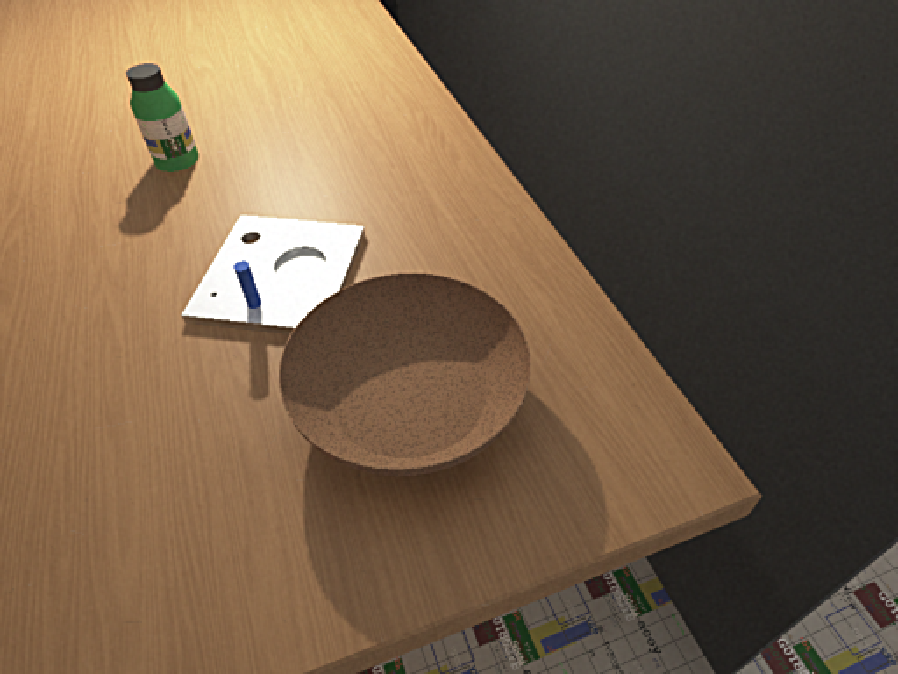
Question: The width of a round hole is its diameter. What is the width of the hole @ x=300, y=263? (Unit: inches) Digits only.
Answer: 2

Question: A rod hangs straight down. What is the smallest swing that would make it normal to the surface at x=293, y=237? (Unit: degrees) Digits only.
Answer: 1

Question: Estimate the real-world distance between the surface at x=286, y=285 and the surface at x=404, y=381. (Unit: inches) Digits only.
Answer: 6

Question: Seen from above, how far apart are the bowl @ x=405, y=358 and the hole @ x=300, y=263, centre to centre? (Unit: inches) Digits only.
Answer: 6

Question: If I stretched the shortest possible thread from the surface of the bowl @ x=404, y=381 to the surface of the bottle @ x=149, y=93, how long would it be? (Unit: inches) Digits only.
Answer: 11

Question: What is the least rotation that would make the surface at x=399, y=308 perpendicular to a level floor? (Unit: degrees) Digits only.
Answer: 48

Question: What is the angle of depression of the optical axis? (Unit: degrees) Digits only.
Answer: 48

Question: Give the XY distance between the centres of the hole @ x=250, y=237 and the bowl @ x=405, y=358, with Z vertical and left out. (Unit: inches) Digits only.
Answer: 9

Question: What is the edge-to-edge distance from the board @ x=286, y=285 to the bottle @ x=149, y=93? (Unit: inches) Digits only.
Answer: 5

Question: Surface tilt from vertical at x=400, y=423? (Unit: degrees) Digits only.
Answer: 90

